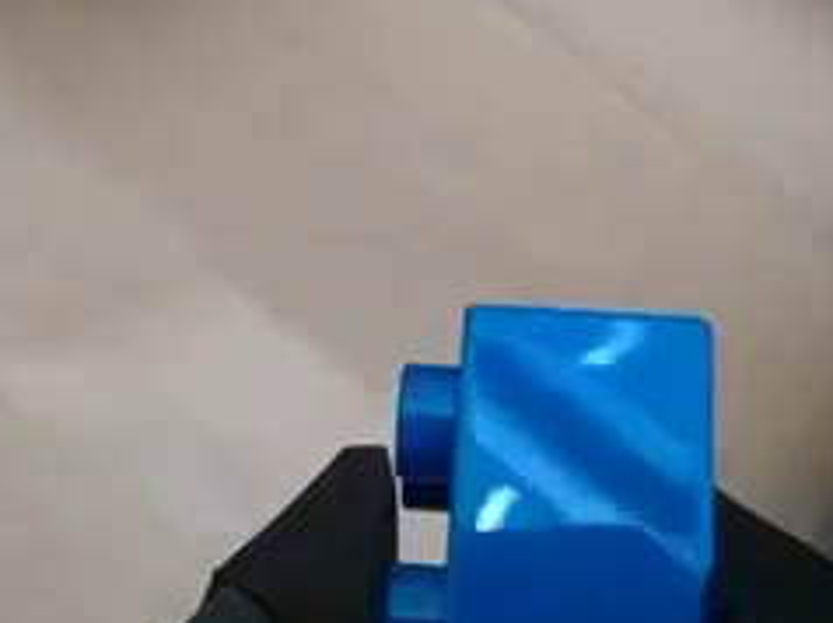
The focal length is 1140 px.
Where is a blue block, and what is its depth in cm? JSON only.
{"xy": [554, 435], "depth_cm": 8.1}
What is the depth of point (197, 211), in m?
0.239
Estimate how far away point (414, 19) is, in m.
0.262
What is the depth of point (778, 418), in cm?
24.2
